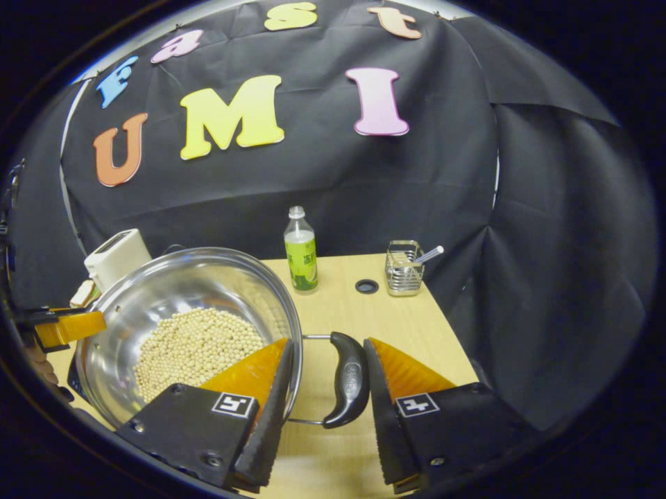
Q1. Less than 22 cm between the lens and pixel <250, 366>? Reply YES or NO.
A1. YES

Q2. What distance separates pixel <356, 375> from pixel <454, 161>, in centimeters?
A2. 78.3 cm

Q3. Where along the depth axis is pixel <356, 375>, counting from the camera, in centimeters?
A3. 10.0 cm

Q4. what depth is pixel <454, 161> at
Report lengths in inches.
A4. 24.7 in

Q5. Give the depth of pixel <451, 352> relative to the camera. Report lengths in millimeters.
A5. 317 mm

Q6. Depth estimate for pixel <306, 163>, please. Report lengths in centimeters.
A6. 62.9 cm

